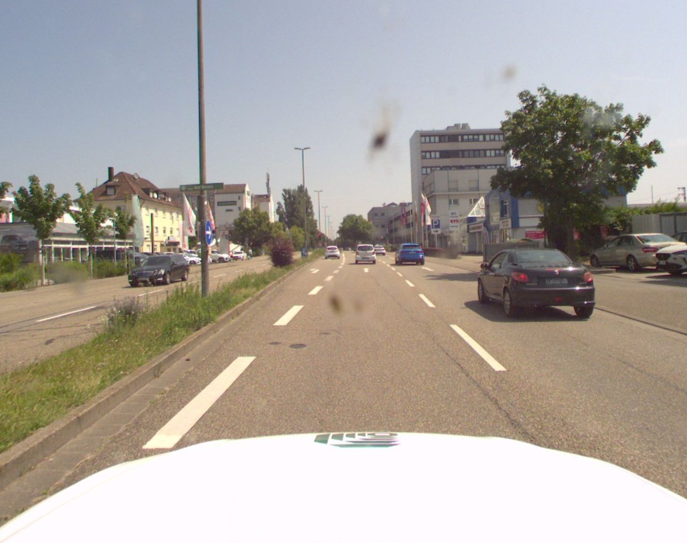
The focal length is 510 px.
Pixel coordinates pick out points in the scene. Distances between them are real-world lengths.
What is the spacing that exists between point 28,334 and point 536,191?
1968 cm

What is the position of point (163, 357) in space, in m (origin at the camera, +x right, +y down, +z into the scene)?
(-2.37, 1.11, 6.87)

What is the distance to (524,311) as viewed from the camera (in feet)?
30.4

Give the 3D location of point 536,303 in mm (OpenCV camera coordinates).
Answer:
(3463, 549, 9187)

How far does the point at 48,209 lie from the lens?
25025 millimetres

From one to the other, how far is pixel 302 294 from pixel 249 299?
3.21 m

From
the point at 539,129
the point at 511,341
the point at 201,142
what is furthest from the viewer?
the point at 539,129

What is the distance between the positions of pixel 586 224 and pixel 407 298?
11.7 m

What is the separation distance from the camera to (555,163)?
811 inches

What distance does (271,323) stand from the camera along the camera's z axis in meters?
10.7

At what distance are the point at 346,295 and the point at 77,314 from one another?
786 centimetres

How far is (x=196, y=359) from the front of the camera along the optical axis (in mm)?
7379

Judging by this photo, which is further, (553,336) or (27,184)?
(27,184)

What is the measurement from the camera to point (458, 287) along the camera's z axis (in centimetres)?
1829

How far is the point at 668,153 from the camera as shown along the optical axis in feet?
70.0

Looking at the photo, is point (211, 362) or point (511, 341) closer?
point (211, 362)

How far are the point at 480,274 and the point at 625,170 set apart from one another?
7.94 meters

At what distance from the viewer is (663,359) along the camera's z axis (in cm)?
673

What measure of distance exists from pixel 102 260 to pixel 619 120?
33898 mm

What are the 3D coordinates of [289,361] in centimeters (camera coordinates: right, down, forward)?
(-75, 121, 718)

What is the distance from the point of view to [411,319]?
1062 centimetres

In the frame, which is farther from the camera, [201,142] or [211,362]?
[201,142]

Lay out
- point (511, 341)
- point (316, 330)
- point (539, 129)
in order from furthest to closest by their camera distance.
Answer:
point (539, 129)
point (316, 330)
point (511, 341)
